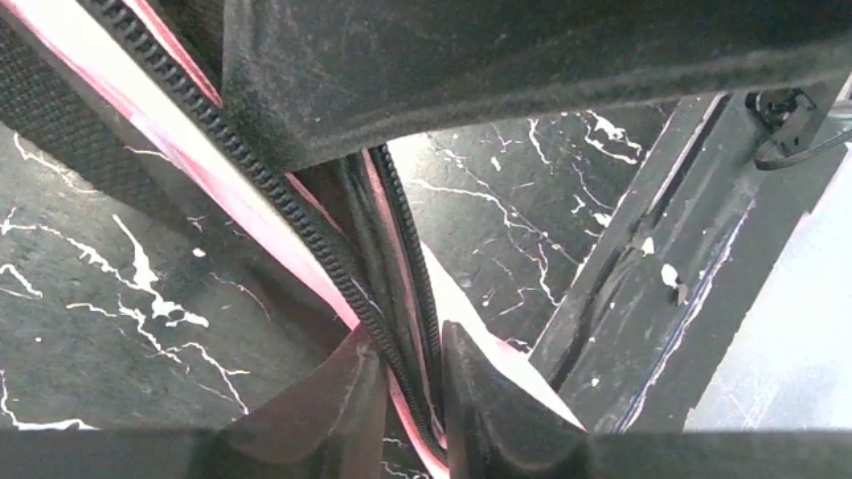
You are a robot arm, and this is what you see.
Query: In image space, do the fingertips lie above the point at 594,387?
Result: Yes
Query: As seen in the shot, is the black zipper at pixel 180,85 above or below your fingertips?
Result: Above
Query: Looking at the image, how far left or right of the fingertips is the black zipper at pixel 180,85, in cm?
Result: Left by 3.1 centimeters
